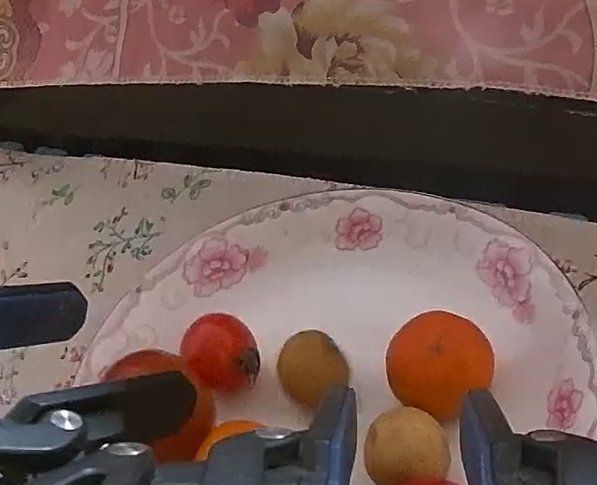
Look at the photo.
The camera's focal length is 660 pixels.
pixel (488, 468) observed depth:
10 centimeters
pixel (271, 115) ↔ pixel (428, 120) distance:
8 centimeters
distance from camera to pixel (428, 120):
29 centimeters
